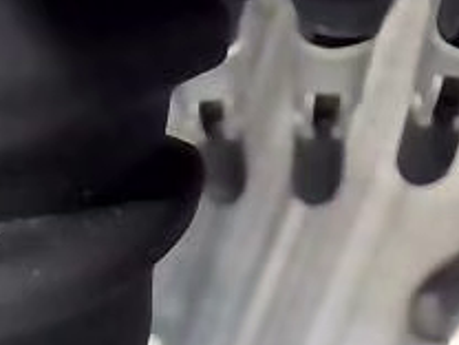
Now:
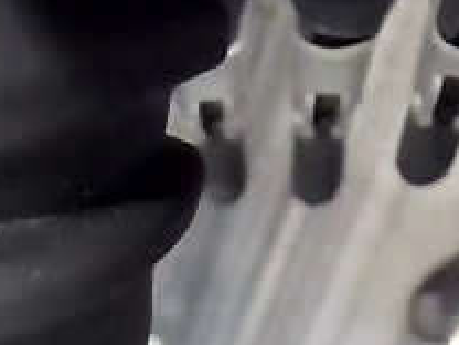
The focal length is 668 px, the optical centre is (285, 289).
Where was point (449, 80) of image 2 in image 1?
on the gripper
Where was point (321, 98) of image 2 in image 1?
on the gripper
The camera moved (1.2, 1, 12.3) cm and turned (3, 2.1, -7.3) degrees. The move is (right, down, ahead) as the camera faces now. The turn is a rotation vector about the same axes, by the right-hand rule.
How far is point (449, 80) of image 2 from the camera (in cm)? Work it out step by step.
Same point in image 1: it moves with the camera, so can't triangulate
Depth by eye: about 15.1 cm
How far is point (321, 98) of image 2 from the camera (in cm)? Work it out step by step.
Same point in image 1: it moves with the camera, so can't triangulate
Depth by eye: about 17.3 cm
